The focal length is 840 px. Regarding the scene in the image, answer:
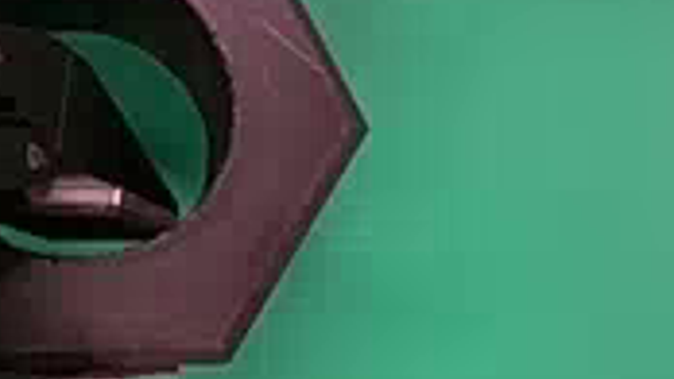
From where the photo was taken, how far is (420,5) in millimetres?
306

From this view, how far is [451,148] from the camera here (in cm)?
30.5

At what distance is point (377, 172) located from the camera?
29.8 cm

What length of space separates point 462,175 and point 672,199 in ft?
0.301

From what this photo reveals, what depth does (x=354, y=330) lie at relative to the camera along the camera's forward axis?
0.957 feet

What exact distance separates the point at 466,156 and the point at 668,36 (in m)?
0.103

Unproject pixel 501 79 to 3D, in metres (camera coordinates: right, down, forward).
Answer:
(0.061, -0.041, 0.311)

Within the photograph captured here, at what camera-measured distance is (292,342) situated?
288 mm

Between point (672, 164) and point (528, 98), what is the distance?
0.069m

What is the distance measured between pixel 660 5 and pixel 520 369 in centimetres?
15.7

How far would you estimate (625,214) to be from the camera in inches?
12.51

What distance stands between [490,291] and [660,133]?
0.323 feet

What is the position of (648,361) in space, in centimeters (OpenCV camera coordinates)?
(12.4, 6.8, 31.5)

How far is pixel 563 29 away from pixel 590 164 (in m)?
0.053

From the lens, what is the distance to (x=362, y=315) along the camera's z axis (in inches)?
11.53

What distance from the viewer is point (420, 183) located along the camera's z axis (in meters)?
0.301

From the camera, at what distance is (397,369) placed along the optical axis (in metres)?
0.294

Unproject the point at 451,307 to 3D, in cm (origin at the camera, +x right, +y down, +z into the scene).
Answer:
(4.1, 4.2, 29.9)
